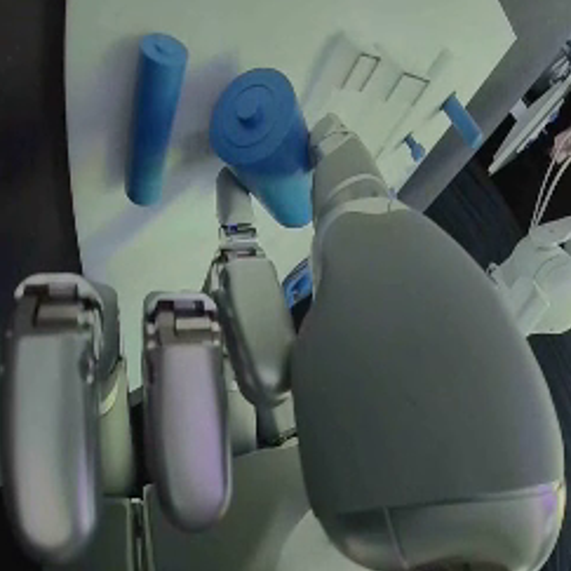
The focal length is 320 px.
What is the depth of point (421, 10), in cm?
15.2
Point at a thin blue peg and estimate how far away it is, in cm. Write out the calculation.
Position in the image: (153, 118)
Endpoints: (144, 206), (165, 35)
Size in the image = √((165 − 144)² + (206 − 35)²) = 172 px
Physical size ≈ 5.0 cm
Depth = focal length × physical size / size in the image = 320 × 5.0 / 172 = 9.3 cm
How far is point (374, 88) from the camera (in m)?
0.16
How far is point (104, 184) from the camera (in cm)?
10.8
